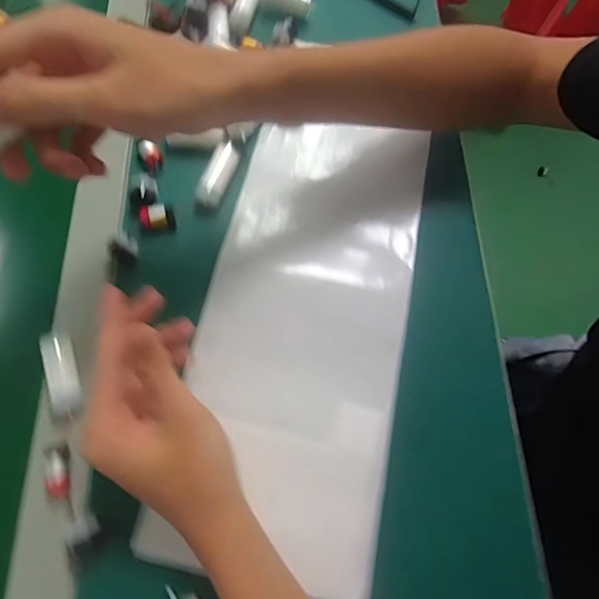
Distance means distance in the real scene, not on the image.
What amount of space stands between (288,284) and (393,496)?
0.19 meters

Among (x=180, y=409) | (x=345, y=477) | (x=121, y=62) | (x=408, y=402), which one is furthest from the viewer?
(x=408, y=402)

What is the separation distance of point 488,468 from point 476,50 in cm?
31.4

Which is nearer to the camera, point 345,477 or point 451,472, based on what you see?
point 345,477

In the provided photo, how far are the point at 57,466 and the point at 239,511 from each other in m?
0.13

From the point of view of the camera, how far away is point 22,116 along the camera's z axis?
0.678 ft

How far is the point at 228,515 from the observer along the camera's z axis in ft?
0.82

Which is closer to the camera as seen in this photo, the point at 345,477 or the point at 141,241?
the point at 345,477

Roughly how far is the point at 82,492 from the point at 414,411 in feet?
0.85

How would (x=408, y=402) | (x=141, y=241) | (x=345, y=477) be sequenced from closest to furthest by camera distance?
1. (x=345, y=477)
2. (x=141, y=241)
3. (x=408, y=402)

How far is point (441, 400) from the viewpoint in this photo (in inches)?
15.54

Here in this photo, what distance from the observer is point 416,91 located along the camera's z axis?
306 millimetres

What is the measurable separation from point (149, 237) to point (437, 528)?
32.1 centimetres

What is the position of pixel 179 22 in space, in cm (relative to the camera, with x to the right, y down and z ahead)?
(-11.4, -26.4, 41.2)

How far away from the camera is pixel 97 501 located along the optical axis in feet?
0.96

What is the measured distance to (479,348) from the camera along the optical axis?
39.4 centimetres

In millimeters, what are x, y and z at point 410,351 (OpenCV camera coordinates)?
(96, 45, 400)

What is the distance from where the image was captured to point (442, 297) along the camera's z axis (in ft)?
1.32

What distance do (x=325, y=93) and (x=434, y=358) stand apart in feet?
0.78

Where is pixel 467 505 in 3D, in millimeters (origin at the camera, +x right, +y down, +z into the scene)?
(132, 162, 372)

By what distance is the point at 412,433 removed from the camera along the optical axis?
1.281 ft

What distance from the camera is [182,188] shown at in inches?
14.54

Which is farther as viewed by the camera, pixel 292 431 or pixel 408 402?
pixel 408 402
